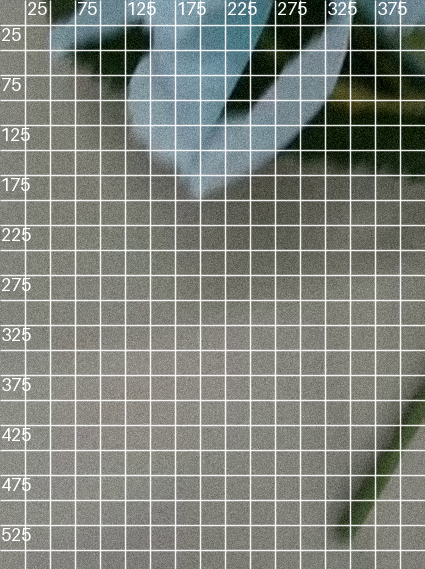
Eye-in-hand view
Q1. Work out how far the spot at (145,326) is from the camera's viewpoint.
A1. 20.7 cm

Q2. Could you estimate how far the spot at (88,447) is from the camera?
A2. 20.7 cm

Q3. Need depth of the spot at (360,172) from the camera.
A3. 21.8 cm

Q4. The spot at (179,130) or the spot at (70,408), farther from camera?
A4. the spot at (70,408)

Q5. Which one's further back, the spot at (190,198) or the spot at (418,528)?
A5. the spot at (418,528)

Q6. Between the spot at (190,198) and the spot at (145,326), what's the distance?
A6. 3.5 cm

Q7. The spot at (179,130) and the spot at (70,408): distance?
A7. 9.7 cm

